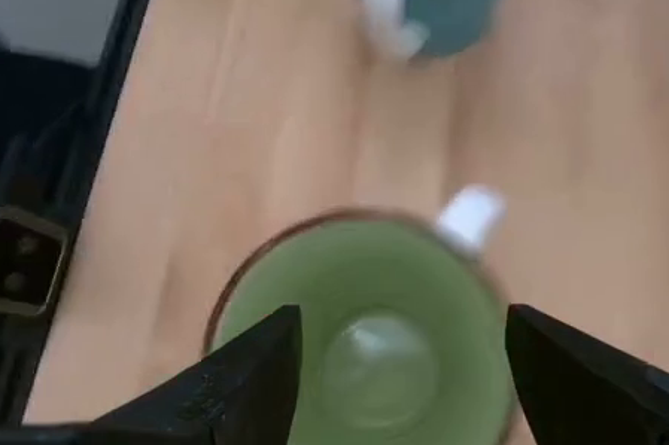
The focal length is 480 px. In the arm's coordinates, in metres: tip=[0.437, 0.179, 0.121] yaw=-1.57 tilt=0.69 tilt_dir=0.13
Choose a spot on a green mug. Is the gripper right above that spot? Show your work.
Green mug: at (353, 271)
Going straight down, the gripper lands at: (414, 361)
Gap right in the picture: about -0.017 m
Gap up in the picture: about 0.021 m
Picture right, in the arm's axes = (cos(yaw), sin(yaw)) = (cos(-1.57), sin(-1.57)) = (0.001, -1.000)
Picture up, in the arm's axes = (-sin(yaw), cos(yaw)) = (1.000, 0.001)
Move = gap right * picture right + gap up * picture up = -0.017 * (0.001, -1.000) + 0.021 * (1.000, 0.001) = (0.021, 0.017) m
New position = tip + move = (0.437, 0.179) + (0.021, 0.017) = (0.458, 0.196) m
Length of the move = sqrt(0.021^2 + 0.017^2) = 0.027 m
Lined up (within 0.02 m)? 0.027 >= 0.02, so no
